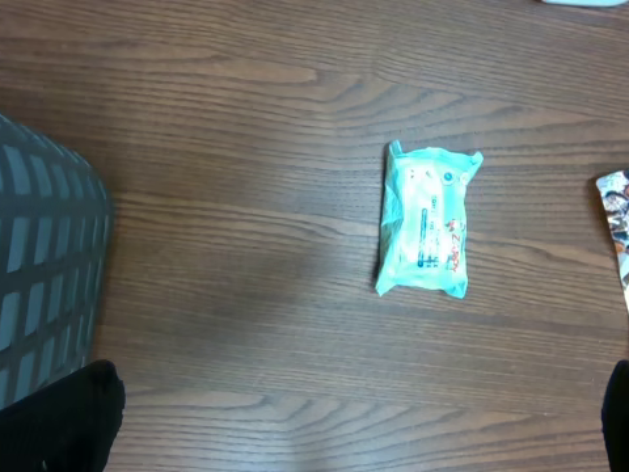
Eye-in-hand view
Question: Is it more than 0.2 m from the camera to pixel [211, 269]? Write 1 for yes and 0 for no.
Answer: 1

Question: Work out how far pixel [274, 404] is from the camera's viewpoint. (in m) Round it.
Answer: Maybe 0.38 m.

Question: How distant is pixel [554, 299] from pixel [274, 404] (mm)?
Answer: Best guess: 275 mm.

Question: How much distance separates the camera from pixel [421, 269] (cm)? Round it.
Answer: Pixel [421, 269] sits about 35 cm away.

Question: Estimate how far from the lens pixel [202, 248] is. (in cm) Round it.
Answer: Maybe 37 cm.

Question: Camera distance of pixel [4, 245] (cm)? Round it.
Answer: Depth: 18 cm.

